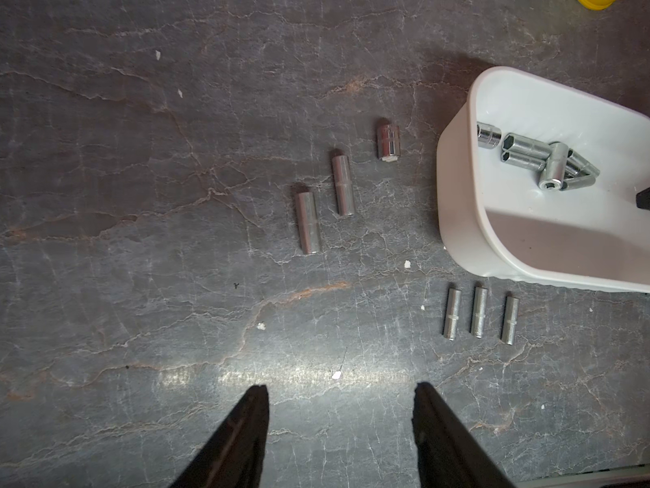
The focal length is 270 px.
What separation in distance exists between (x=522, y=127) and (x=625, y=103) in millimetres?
192

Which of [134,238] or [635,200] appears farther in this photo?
[635,200]

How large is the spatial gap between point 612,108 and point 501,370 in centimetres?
26.6

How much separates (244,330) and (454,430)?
0.189 metres

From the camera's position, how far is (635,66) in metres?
0.328

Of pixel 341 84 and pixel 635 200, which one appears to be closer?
pixel 341 84

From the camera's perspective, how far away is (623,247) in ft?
0.957

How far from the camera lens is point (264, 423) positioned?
0.095 meters

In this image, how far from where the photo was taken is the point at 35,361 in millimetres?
199

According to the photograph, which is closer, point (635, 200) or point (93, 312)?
point (93, 312)

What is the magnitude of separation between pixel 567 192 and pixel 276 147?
324 mm

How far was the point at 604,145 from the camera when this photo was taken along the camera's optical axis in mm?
278

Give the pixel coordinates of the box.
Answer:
(459, 220)

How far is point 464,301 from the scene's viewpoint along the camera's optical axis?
276 mm

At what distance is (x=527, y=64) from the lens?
290 mm

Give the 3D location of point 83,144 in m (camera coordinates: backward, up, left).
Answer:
(-0.203, 0.066, 0.171)

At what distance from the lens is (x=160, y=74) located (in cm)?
21.3

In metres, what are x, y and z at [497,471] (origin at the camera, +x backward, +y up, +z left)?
(-0.059, -0.047, -0.039)
